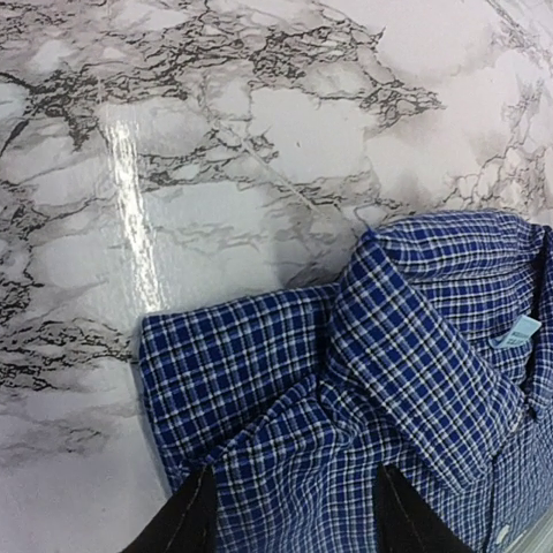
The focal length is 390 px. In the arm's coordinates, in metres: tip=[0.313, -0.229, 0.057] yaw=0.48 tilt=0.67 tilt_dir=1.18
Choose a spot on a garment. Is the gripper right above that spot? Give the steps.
Garment: pixel (293, 391)
Spot straight below the gripper: (258, 455)
Gap right in the picture ≈ 0.015 m
Gap up in the picture ≈ 0.018 m
Picture right, in the arm's axes = (cos(yaw), sin(yaw)) = (cos(0.48), sin(0.48)) = (0.887, 0.462)
Picture up, in the arm's axes = (-sin(yaw), cos(yaw)) = (-0.462, 0.887)
Move = gap right × picture right + gap up × picture up = 0.015 × (0.887, 0.462) + 0.018 × (-0.462, 0.887) = (0.005, 0.023) m
New position = tip + move = (0.313, -0.229) + (0.005, 0.023) = (0.318, -0.206) m
Length of the move = √(0.005² + 0.023²) = 0.024 m
Lined up (within 0.02 m)? 0.024 ≥ 0.02, so no
